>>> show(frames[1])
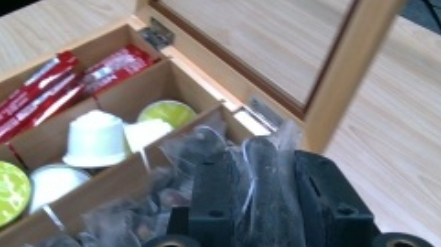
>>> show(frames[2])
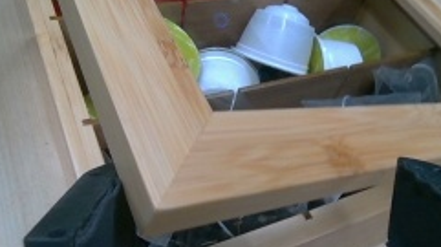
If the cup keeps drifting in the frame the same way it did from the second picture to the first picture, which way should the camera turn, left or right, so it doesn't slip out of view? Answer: Left.
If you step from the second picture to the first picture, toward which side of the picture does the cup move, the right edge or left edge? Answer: Left edge.
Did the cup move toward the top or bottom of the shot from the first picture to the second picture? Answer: Top.
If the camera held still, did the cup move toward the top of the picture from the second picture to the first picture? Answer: No.
